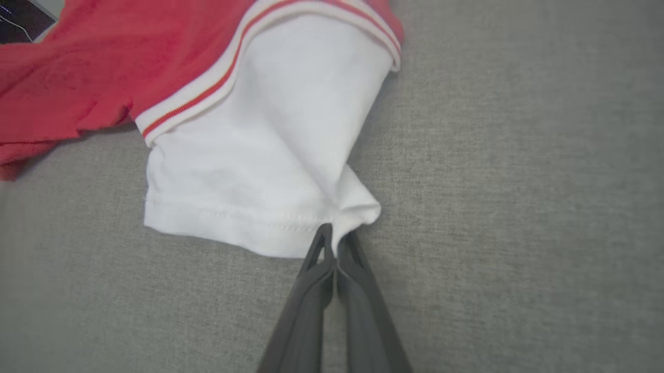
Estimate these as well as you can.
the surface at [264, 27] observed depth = 9 cm
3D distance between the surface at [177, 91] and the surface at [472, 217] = 14 cm
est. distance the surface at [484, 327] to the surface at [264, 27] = 12 cm
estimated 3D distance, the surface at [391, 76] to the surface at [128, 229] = 16 cm
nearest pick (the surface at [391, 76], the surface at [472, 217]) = The surface at [472, 217]
